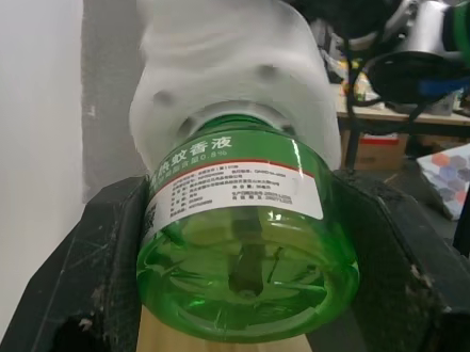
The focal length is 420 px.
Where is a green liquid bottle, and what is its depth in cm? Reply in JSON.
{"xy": [217, 256], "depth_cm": 7.3}
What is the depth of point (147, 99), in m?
0.117
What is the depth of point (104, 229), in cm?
7.0
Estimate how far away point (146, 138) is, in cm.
12.1
